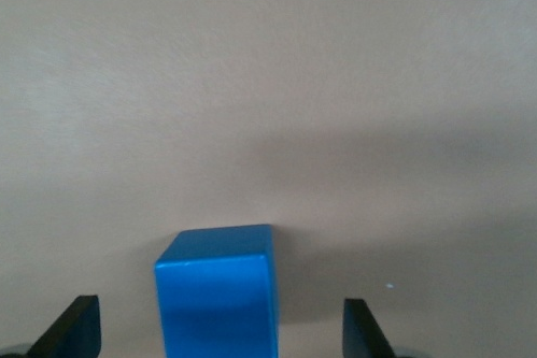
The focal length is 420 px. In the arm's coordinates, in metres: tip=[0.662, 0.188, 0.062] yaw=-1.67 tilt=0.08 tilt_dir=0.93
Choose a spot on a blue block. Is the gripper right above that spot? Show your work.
Blue block: at (215, 284)
Going straight down, the gripper lands at: (229, 296)
Offset right in the image ≈ -0.006 m
Offset up in the image ≈ 0.005 m
Image right, in the arm's axes = (cos(yaw), sin(yaw)) = (cos(-1.67), sin(-1.67)) = (-0.099, -0.995)
Image up, in the arm's axes = (-sin(yaw), cos(yaw)) = (0.995, -0.099)
Move = offset right * image right + offset up * image up = -0.006 * (-0.099, -0.995) + 0.005 * (0.995, -0.099) = (0.006, 0.005) m
Target = tip + move = (0.662, 0.188) + (0.006, 0.005) = (0.668, 0.193) m
Distance to move = sqrt(0.006^2 + 0.005^2) = 0.008 m
Lined up (within 0.02 m)? 0.008 < 0.02, so yes
